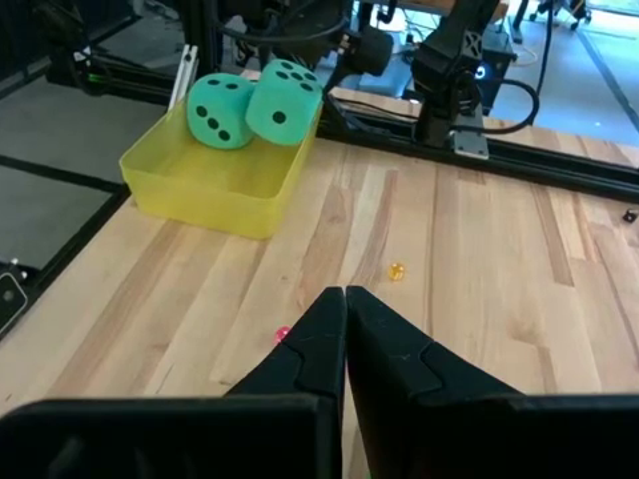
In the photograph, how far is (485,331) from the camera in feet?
1.441

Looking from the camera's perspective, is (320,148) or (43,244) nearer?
(320,148)

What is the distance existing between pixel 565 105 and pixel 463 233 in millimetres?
2776

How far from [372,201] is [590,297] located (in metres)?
0.277

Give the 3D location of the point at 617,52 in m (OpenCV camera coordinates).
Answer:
(2.561, -1.609, 3.717)

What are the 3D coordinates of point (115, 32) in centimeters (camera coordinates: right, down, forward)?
(-153.3, -155.4, 318.5)

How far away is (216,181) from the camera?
0.569m

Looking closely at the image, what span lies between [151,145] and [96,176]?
5.416 ft

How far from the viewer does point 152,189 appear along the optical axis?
483 millimetres

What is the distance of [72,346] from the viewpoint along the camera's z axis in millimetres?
378

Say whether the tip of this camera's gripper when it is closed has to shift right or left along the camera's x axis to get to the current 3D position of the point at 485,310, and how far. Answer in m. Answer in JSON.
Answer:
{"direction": "right", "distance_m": 0.167}

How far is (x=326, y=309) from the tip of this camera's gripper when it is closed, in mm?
21

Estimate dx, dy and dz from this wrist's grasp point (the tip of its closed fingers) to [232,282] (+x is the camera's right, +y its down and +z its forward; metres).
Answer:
(-0.100, 0.027, 0.342)

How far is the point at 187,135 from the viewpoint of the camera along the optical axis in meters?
0.606

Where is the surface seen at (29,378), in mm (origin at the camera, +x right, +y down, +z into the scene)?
(-241, 116, 353)

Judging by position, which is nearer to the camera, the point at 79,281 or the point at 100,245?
the point at 79,281

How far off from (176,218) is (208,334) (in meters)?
0.168

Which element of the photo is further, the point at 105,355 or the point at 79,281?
the point at 79,281

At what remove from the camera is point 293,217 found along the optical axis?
0.536 metres

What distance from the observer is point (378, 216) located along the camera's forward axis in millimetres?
555

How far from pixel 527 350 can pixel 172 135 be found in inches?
19.50

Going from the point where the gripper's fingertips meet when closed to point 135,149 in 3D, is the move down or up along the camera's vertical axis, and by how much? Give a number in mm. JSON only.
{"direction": "up", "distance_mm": 123}

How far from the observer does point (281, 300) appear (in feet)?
1.448

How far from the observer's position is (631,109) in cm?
285.4

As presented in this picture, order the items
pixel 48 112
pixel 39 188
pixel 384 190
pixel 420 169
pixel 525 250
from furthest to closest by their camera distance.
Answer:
pixel 48 112 > pixel 39 188 > pixel 420 169 > pixel 384 190 > pixel 525 250

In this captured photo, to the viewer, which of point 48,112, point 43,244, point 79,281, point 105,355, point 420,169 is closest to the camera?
point 105,355

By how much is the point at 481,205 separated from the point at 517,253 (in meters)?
0.092
